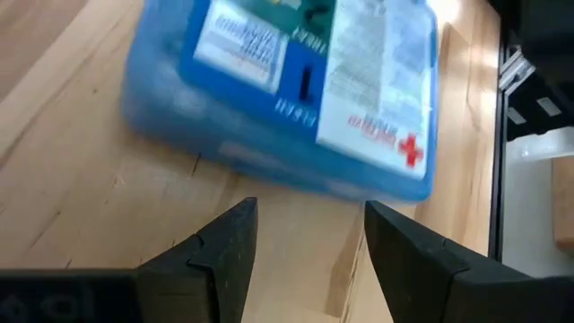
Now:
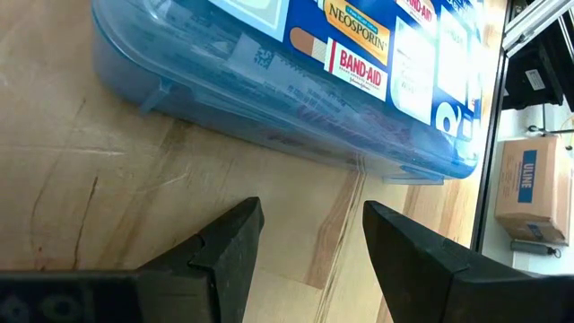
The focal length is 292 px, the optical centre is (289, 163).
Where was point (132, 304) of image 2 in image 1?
on the gripper
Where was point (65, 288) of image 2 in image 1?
on the gripper
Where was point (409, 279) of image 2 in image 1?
on the gripper
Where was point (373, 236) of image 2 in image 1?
on the gripper
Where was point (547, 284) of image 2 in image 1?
on the gripper
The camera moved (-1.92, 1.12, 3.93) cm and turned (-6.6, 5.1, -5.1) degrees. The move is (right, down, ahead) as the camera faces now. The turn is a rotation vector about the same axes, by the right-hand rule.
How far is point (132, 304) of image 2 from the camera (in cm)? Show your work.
In image 1: it moves with the camera, so can't triangulate
Depth ≈ 3.6 cm
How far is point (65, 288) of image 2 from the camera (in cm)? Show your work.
In image 1: it moves with the camera, so can't triangulate
Depth ≈ 3.5 cm
